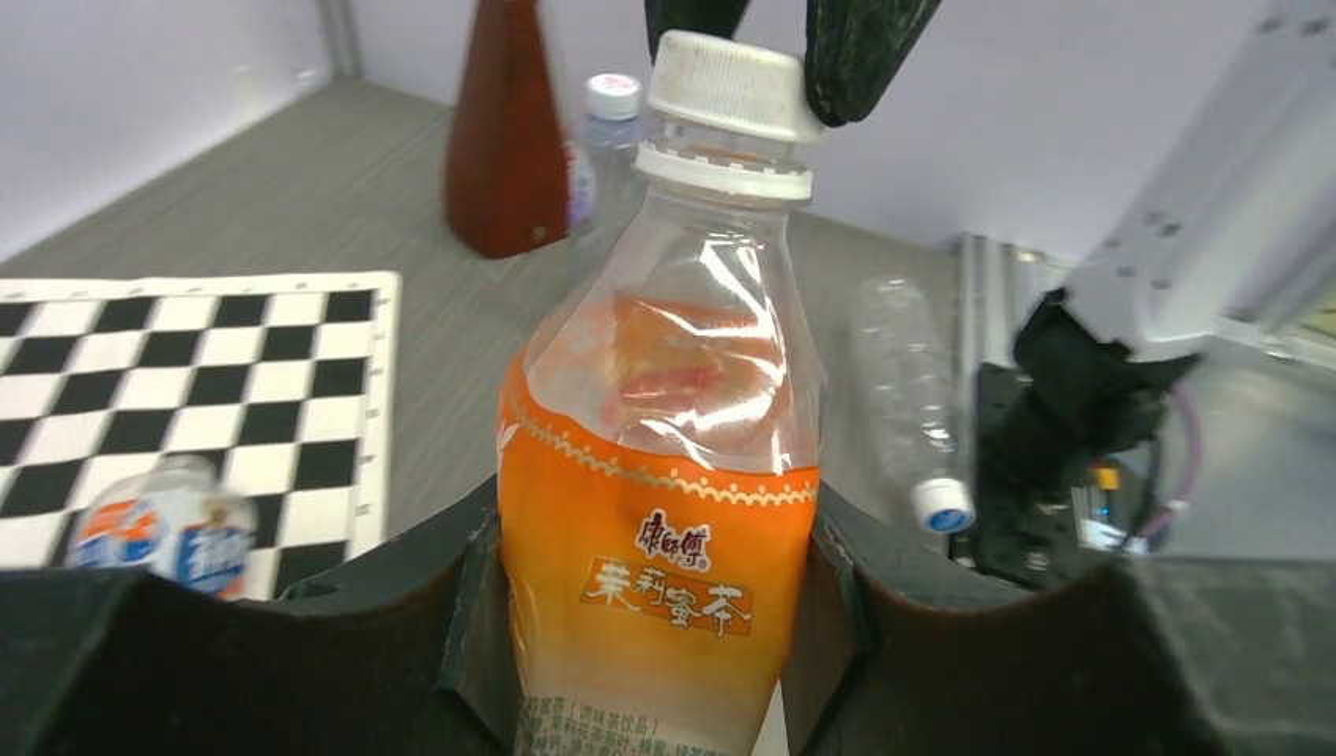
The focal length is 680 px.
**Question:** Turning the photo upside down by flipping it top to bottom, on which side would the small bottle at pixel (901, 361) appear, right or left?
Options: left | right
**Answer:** right

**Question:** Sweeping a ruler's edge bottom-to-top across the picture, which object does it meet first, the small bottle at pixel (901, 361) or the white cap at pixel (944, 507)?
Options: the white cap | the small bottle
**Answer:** the white cap

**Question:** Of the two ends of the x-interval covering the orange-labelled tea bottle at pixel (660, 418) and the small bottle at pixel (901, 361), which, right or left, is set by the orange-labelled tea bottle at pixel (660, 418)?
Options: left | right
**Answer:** left

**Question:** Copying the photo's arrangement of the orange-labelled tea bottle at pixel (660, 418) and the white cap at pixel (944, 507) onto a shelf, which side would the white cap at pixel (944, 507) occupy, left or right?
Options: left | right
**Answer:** right

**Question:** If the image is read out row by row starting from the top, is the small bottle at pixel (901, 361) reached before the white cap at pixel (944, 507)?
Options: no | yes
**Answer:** yes

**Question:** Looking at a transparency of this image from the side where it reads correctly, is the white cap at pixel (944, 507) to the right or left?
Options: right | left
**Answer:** right

